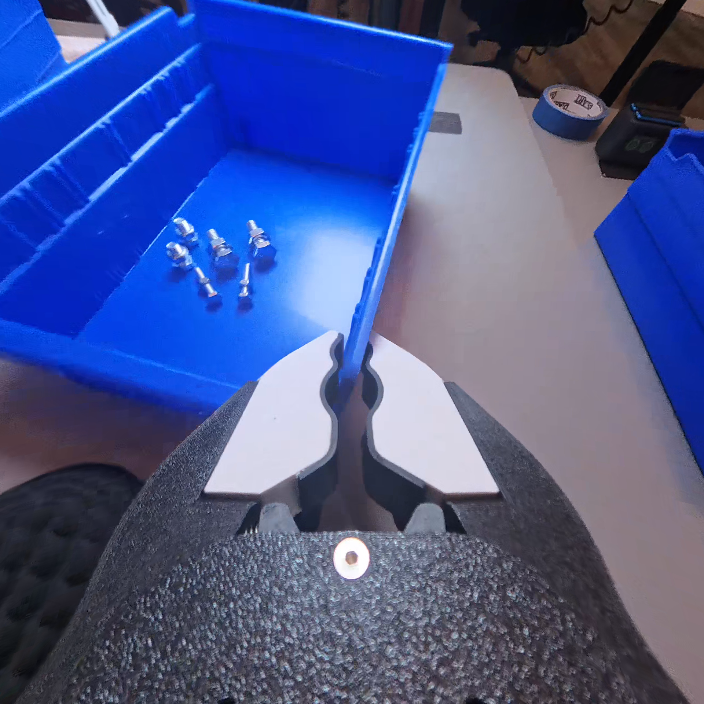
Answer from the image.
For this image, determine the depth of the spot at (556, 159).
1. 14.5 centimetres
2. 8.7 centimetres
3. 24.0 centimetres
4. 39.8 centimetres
4

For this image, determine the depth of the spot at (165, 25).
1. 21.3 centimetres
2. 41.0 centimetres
1

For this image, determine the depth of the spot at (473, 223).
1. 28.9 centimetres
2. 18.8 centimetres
1

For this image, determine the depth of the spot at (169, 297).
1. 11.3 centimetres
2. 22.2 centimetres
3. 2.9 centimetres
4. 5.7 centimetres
2

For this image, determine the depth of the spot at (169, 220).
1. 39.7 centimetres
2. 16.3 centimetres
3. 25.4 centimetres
3

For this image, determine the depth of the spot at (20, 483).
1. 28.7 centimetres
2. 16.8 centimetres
2

